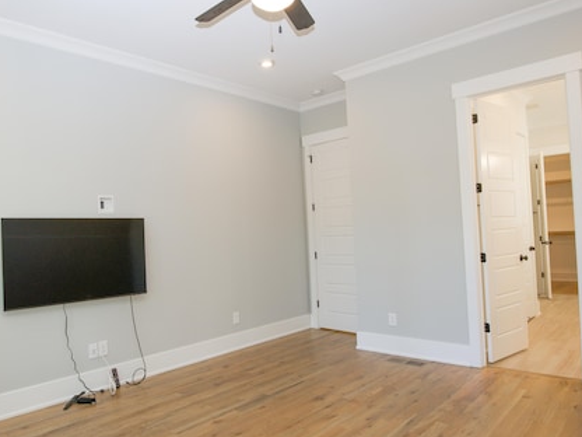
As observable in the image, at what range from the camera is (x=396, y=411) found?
312cm

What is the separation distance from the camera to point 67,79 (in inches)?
140

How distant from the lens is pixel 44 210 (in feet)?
10.9

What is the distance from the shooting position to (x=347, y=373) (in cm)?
393

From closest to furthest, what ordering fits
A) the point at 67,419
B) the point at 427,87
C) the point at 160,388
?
the point at 67,419
the point at 160,388
the point at 427,87

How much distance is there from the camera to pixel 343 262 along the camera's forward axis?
18.0 ft

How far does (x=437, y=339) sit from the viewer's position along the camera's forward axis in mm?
4232

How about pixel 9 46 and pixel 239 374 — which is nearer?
pixel 9 46

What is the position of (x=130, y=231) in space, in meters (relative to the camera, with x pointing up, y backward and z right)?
(-0.12, -3.79, -1.45)

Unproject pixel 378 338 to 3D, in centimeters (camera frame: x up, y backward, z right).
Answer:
(-125, -462, 90)

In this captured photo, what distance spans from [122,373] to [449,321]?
303cm

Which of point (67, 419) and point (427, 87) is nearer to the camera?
point (67, 419)

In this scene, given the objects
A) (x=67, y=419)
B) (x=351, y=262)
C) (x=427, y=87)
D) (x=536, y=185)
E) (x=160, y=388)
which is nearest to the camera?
(x=67, y=419)

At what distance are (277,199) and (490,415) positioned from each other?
325 cm

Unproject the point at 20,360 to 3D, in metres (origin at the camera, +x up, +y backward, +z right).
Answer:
(-1.09, -3.14, -2.08)

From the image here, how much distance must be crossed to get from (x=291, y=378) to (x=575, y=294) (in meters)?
6.13

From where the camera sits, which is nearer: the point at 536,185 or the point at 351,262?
the point at 351,262

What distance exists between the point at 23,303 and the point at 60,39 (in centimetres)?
216

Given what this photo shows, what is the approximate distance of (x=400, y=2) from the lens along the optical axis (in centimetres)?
339

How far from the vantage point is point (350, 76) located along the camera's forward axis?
476 centimetres

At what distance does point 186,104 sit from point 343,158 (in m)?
2.08

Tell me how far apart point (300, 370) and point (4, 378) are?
7.99 feet

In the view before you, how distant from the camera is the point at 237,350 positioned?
473 cm
